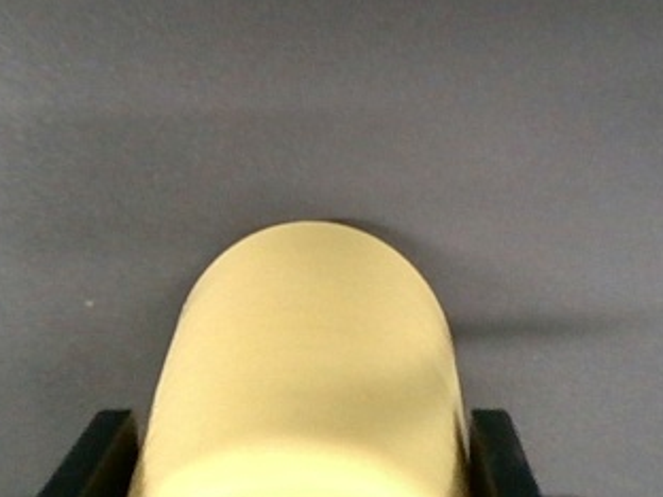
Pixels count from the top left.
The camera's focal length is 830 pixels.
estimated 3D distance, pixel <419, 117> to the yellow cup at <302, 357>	69 mm
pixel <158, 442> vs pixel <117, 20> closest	Pixel <158, 442>
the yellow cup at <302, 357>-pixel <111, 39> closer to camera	The yellow cup at <302, 357>
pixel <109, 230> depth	201 mm
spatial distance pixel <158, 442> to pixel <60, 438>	81 mm
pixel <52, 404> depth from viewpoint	212 mm
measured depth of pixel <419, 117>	194 mm
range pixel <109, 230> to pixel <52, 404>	48 mm
